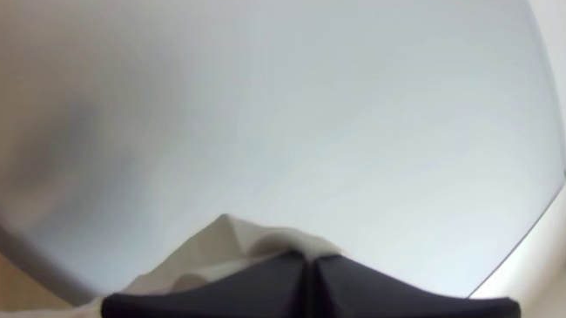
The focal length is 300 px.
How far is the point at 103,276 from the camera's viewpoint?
55.2 cm

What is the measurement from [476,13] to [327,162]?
0.50 meters

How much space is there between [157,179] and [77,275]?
336 mm

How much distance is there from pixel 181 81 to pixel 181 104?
3.8 centimetres

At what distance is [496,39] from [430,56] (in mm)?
238

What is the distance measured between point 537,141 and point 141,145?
3.606 ft

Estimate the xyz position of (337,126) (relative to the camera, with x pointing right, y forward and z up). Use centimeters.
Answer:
(10.1, 55.4, 6.1)

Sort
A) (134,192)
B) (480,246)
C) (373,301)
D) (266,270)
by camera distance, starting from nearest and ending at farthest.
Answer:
(373,301), (266,270), (134,192), (480,246)

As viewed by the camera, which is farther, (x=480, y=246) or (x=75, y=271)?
(x=480, y=246)

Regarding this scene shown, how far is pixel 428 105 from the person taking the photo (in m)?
0.58

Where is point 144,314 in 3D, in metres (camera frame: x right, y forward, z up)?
(-0.021, 0.037, -0.023)

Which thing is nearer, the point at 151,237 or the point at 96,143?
the point at 96,143

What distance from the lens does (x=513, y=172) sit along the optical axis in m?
0.73

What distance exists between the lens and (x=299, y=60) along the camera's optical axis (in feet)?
1.62

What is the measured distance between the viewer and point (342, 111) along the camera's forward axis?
0.55m

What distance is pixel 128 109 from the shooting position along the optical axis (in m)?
0.46

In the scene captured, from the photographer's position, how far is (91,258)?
532mm

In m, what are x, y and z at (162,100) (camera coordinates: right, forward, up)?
(-0.202, 0.468, 0.098)

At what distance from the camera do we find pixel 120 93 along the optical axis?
1.463 ft

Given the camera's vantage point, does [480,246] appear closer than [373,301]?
No

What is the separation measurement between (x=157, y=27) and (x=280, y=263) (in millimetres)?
468

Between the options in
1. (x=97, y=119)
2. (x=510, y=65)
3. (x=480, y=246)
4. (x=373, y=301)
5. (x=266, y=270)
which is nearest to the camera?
(x=373, y=301)

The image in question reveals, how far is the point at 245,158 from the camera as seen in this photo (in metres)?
0.54
